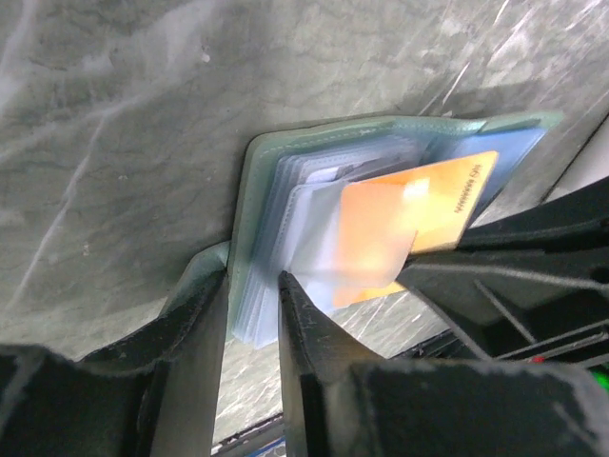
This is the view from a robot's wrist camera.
<question>What's the 3D distance the spot at column 330, row 154 to the spot at column 591, row 281?
(A) 5 inches
(B) 9 inches</question>
<answer>A</answer>
<question>Where along the depth axis is the spot at column 163, row 228, counting from the camera?
(A) 9 inches
(B) 5 inches</question>
<answer>B</answer>
<question>camera to the spot at column 591, row 281 distance pls
(A) 7 inches
(B) 4 inches</question>
<answer>A</answer>
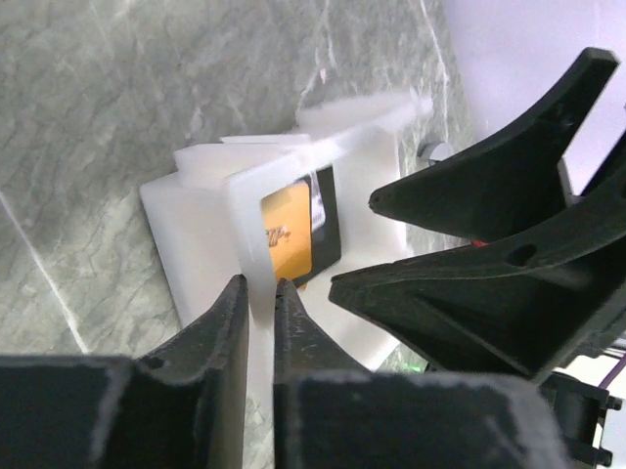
<question>What's the 3D distance the spot at column 602, row 59 to the spot at column 610, row 323?
(A) 2 inches
(B) 4 inches</question>
<answer>B</answer>
<question>Where along the depth axis is the spot at column 67, row 50, counting from the camera?
(A) 3 inches
(B) 6 inches
(C) 2 inches</question>
<answer>B</answer>
<question>camera to the spot at column 580, row 259 distance pls
(Unit: inches)</question>
<answer>5 inches</answer>
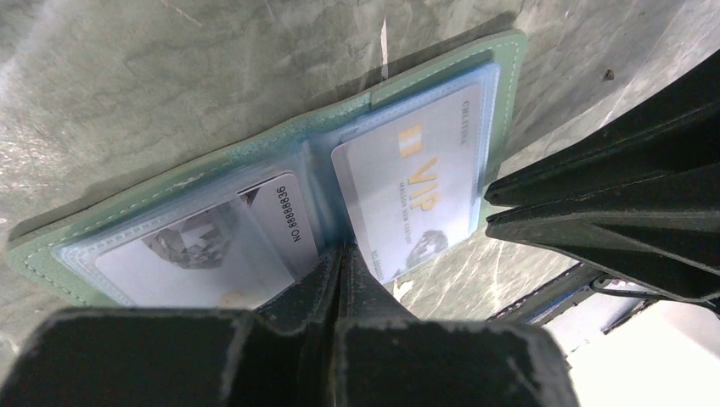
<question>What's the 3D distance the spot at column 709, row 251 to the spot at column 488, row 45?
(A) 6 inches
(B) 4 inches</question>
<answer>B</answer>
<question>Where along the depth axis is the spot at column 191, row 20, counting from the camera? (Unit: inches)</question>
<answer>3 inches</answer>
<question>camera to the spot at column 428, row 295 distance pls
(A) 4 inches
(B) 9 inches</question>
<answer>B</answer>
